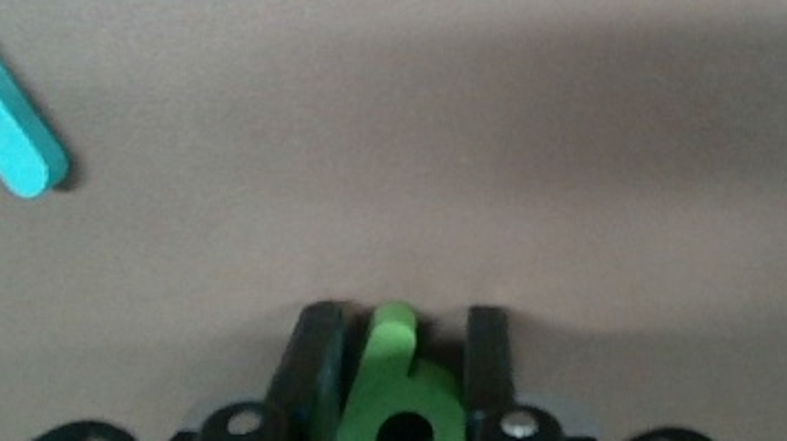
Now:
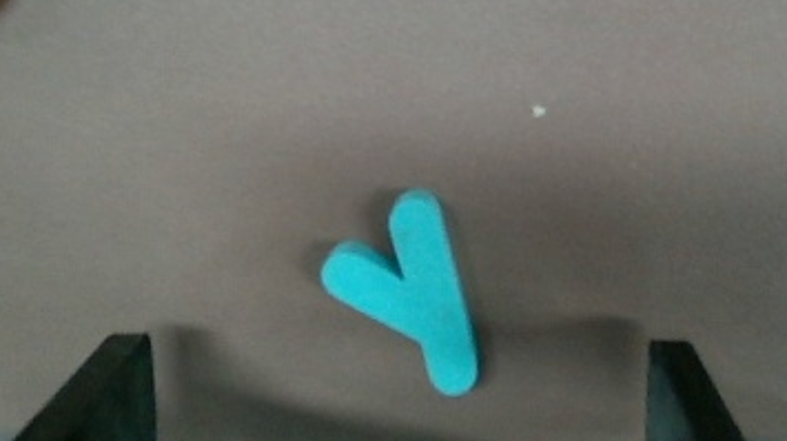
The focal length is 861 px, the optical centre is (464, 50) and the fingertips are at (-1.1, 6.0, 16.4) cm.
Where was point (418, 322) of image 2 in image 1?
out of view
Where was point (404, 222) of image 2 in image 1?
out of view
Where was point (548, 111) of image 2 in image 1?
out of view
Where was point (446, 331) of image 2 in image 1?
[5, 139]
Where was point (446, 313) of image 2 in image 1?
out of view
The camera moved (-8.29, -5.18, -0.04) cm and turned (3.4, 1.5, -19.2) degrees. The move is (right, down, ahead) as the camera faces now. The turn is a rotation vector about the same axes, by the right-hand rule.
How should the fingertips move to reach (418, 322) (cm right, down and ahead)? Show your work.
Match in image 1: out of view, so can't triangulate
Depth by eye ≈ 14.6 cm
Right of the camera = (x - centre x) * depth / focal length = (418 - 464) * 14.6 / 861 = -0.8 cm
Down from the camera = (y - centre y) * depth / focal length = (322 - 50) * 14.6 / 861 = 4.6 cm
From the fingertips = (right, down, depth) - fingertips = (-0.8, 4.6, 14.6) - (-1.1, 6.0, 16.4) = (0.3, -1.4, -1.8) cm
Between the fingers? maybe
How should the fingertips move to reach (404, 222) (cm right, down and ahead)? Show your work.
Match in image 1: out of view, so can't triangulate
Depth by eye ≈ 14.6 cm
Right of the camera = (x - centre x) * depth / focal length = (404 - 464) * 14.6 / 861 = -1.0 cm
Down from the camera = (y - centre y) * depth / focal length = (222 - 50) * 14.6 / 861 = 2.9 cm
From the fingertips = (right, down, depth) - fingertips = (-1.0, 2.9, 14.6) - (-1.1, 6.0, 16.4) = (0.1, -3.1, -1.8) cm
Between the fingers? no
